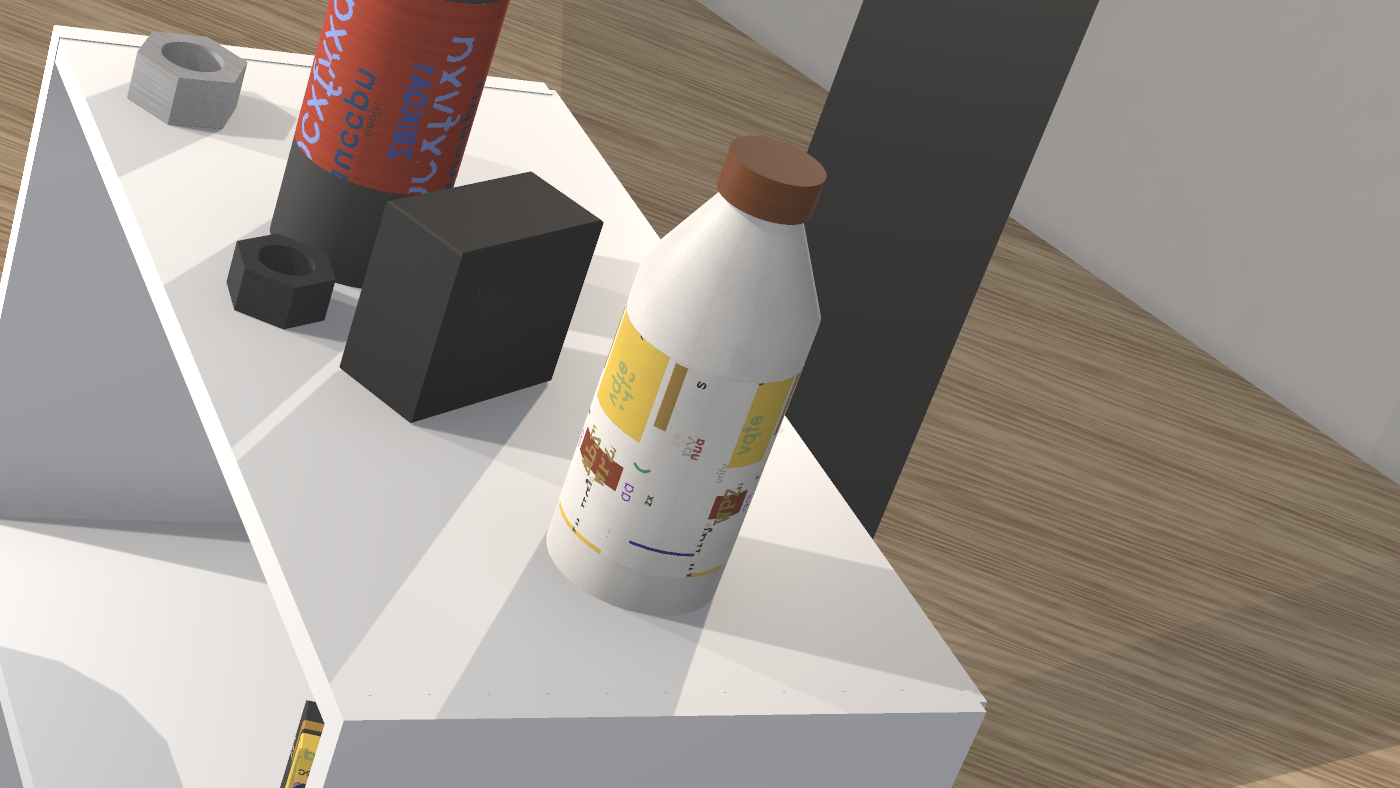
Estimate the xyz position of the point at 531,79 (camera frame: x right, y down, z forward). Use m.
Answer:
(-0.277, -0.517, 4.210)

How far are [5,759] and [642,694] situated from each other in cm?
55.6

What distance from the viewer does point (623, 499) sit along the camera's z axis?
2.570 ft

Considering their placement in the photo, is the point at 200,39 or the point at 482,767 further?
the point at 200,39

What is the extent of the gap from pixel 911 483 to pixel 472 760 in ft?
8.986

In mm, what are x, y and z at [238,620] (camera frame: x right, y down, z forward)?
(-203, 100, 1126)

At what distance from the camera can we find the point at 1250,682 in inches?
129.45

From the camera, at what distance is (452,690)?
0.737m

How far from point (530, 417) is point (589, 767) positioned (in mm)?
162

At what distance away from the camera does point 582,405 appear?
2.950 ft

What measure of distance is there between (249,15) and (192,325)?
10.858ft

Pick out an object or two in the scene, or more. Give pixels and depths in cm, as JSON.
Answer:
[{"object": "box", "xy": [469, 294], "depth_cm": 83.7}]

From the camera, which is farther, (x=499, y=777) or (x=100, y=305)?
(x=100, y=305)

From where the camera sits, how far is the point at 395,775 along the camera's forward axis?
2.392 feet

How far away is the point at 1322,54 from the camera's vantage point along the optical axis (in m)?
3.902

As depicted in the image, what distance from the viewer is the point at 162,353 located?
1.119 m

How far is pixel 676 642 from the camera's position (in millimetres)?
793

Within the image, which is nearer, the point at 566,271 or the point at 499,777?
the point at 499,777
